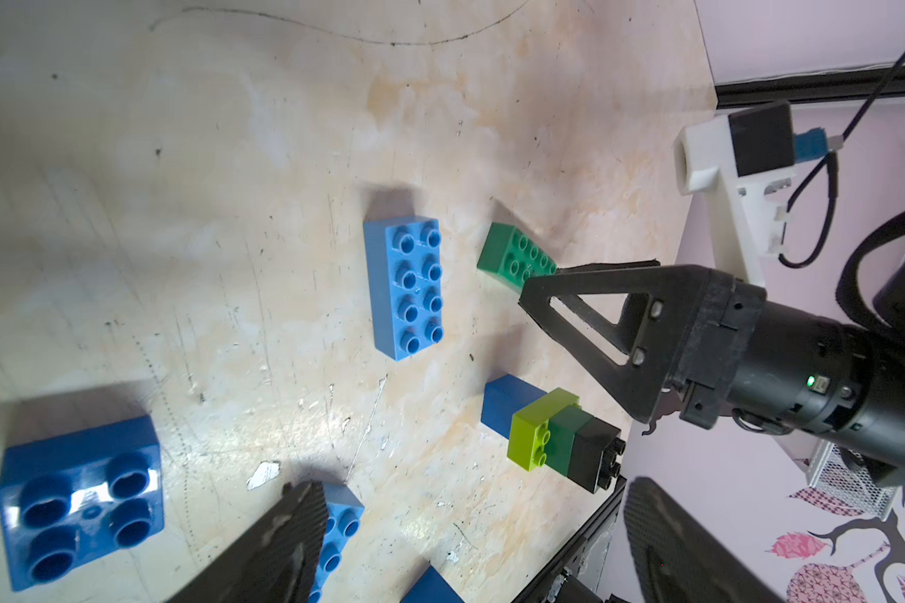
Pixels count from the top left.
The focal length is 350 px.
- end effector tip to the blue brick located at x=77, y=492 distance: 0.11 m
